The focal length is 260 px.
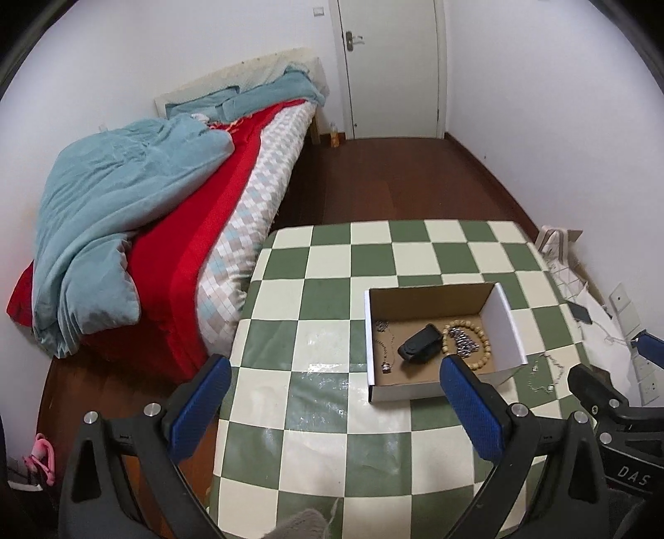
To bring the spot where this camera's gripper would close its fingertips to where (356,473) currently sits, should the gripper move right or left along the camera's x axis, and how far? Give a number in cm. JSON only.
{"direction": "right", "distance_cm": 2.4}

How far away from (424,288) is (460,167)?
1.67 meters

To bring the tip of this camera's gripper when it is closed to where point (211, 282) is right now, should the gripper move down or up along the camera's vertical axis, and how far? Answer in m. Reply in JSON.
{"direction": "up", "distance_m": 0.032}

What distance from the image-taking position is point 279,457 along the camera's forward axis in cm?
23.1

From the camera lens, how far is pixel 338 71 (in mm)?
1492

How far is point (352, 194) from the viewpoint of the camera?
1.35 m

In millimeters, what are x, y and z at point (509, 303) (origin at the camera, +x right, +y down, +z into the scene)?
(270, 34, 325)

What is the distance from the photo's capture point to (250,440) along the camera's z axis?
0.24 metres

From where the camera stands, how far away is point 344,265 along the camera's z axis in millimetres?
411

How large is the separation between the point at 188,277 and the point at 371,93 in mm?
2045

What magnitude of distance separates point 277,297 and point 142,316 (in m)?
0.27

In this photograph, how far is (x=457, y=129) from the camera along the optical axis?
161.3 cm

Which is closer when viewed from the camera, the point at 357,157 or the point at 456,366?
the point at 456,366

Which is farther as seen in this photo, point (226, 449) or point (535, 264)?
point (535, 264)

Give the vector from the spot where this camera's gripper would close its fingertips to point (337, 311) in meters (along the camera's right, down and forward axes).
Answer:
(0.005, 0.008, 0.224)

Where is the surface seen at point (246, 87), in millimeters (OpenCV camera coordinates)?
(-691, -1525, 1488)

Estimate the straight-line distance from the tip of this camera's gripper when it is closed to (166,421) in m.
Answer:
0.09

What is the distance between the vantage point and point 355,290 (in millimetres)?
376

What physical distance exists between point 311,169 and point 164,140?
1119mm

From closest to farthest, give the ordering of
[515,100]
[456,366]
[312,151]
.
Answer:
[456,366], [515,100], [312,151]

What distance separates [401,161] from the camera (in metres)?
1.60

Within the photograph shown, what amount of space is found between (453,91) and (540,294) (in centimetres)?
200.4

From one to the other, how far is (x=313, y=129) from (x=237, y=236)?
1812 millimetres

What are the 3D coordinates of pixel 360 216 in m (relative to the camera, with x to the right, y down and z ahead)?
(0.130, -0.316, 1.205)

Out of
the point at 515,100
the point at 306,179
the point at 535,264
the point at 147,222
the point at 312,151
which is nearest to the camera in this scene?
the point at 535,264

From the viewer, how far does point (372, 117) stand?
1.81 meters

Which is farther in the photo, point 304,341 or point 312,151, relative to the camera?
point 312,151
